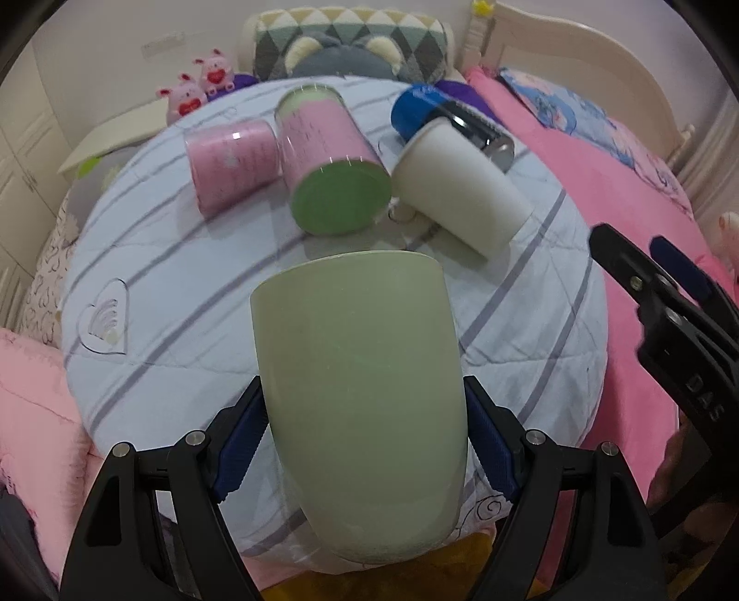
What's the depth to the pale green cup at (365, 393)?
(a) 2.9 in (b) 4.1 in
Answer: (a)
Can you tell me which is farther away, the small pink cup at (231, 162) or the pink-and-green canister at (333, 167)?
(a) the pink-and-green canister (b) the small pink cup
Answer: (b)
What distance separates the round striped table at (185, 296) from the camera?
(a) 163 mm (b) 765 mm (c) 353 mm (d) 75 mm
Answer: (a)
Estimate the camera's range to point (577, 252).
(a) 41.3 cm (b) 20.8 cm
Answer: (b)
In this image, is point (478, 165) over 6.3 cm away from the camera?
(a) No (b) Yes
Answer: (b)
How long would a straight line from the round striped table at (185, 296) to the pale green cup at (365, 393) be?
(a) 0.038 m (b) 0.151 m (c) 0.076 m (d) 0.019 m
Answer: (b)
